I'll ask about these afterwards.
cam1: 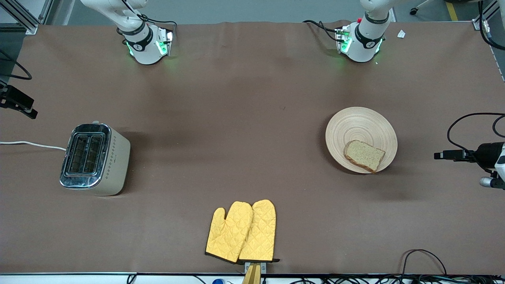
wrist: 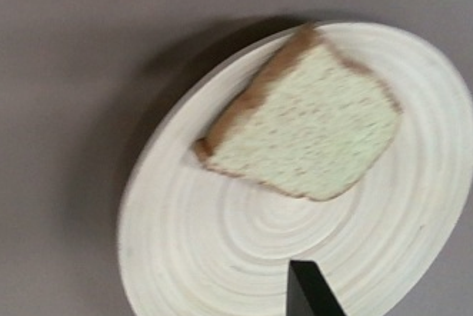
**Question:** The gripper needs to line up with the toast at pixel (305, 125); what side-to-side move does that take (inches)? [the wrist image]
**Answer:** 4.4 inches right

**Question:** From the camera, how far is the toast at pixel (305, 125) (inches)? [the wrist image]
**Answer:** ~15.1 inches

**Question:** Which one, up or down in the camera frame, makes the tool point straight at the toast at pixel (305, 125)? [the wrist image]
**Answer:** Up

